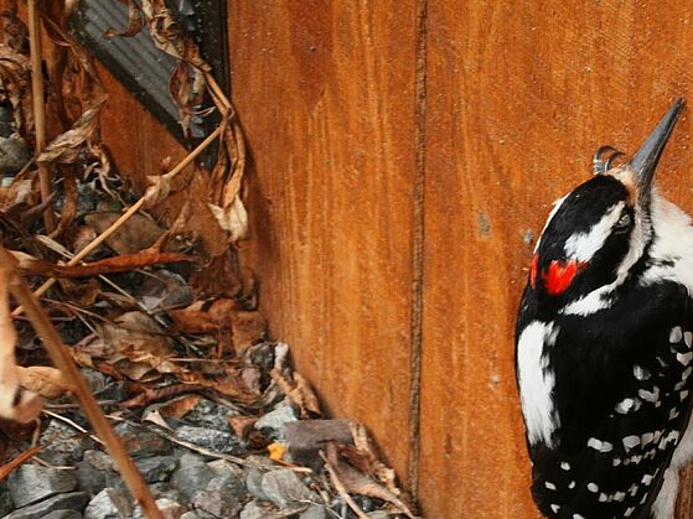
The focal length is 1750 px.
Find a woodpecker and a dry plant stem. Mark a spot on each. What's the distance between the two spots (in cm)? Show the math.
Woodpecker: pixel (616, 370), depth ≈ 60.8 cm
Dry plant stem: pixel (127, 213), depth ≈ 87.6 cm
Gap in the image plane ≈ 24.1 cm
Depth gap = 87.6 - 60.8 = 26.8 cm
Total distance = √(gap in the image plane² + depth gap²) = √(24.1² + 26.8²) = 36.0 cm
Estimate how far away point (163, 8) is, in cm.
83.5
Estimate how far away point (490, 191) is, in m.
0.69
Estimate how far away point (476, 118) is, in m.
0.69
